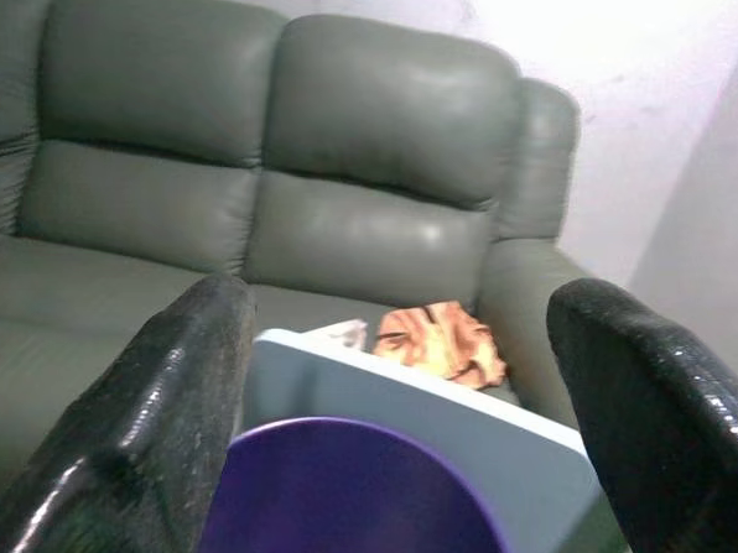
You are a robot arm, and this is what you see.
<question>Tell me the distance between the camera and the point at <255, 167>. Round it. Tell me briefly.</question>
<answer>Roughly 106 cm.</answer>
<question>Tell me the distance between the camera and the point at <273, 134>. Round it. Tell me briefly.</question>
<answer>Roughly 102 cm.</answer>
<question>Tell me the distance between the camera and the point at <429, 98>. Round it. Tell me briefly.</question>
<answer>Roughly 97 cm.</answer>
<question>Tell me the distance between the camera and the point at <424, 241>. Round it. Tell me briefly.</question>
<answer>Roughly 102 cm.</answer>
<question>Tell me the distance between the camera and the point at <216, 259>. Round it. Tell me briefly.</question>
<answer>Roughly 103 cm.</answer>
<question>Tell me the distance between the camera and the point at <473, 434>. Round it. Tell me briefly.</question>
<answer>Roughly 48 cm.</answer>
